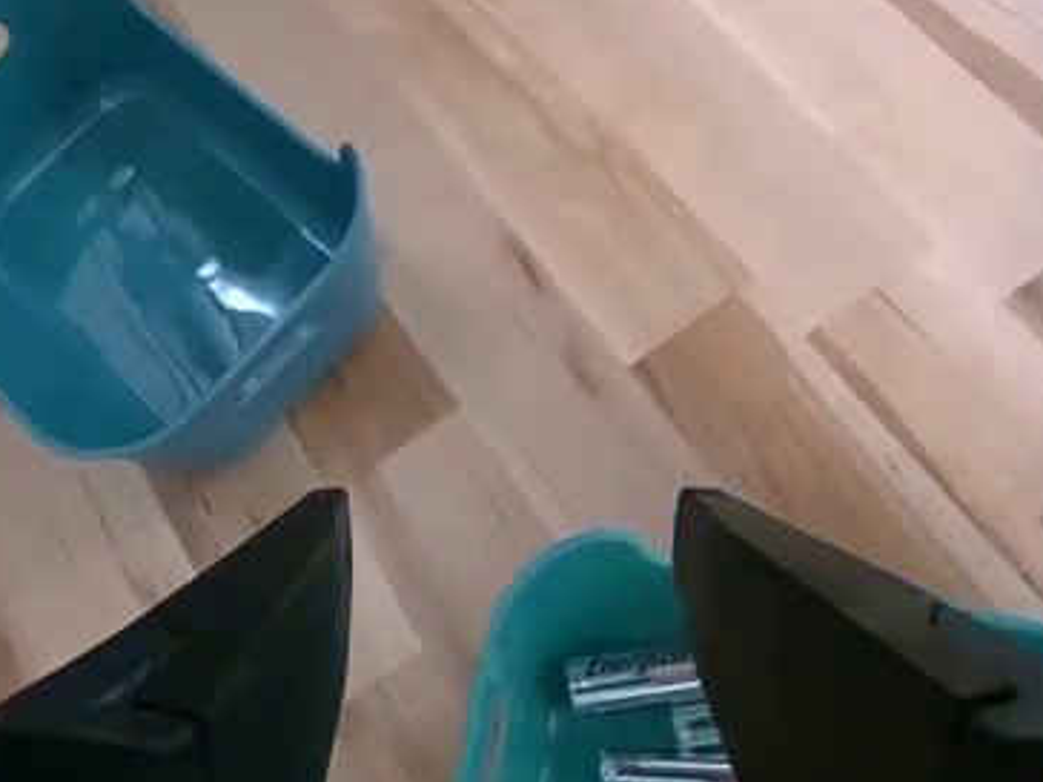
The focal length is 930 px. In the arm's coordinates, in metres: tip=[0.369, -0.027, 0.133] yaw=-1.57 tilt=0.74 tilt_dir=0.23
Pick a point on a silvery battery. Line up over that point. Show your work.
Silvery battery: pixel (628, 680)
Spot straight below the gripper: (586, 613)
Offset right in the picture ≈ 0.008 m
Offset up in the picture ≈ -0.013 m
Picture right, in the arm's axes = (cos(yaw), sin(yaw)) = (cos(-1.57), sin(-1.57)) = (0.001, -1.000)
Picture up, in the arm's axes = (-sin(yaw), cos(yaw)) = (1.000, 0.001)
Move = offset right × picture right + offset up × picture up = 0.008 × (0.001, -1.000) + (-0.013) × (1.000, 0.001) = (-0.013, -0.008) m
New position = tip + move = (0.369, -0.027) + (-0.013, -0.008) = (0.356, -0.035) m
Distance to move = √((-0.013)² + (-0.008)²) = 0.015 m
Already lined up (within 0.02 m)? 0.015 < 0.02, so yes
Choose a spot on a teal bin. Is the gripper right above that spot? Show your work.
Teal bin: pixel (113, 224)
Spot straight below the gripper: (586, 613)
Offset right in the picture ≈ -0.147 m
Offset up in the picture ≈ 0.128 m
Picture right, in the arm's axes = (cos(yaw), sin(yaw)) = (cos(-1.57), sin(-1.57)) = (0.001, -1.000)
Picture up, in the arm's axes = (-sin(yaw), cos(yaw)) = (1.000, 0.001)
Move = offset right × picture right + offset up × picture up = -0.147 × (0.001, -1.000) + 0.128 × (1.000, 0.001) = (0.128, 0.147) m
New position = tip + move = (0.369, -0.027) + (0.128, 0.147) = (0.497, 0.120) m
Distance to move = √(0.128² + 0.147²) = 0.195 m
Lined up (within 0.02 m)? 0.195 ≥ 0.02, so no
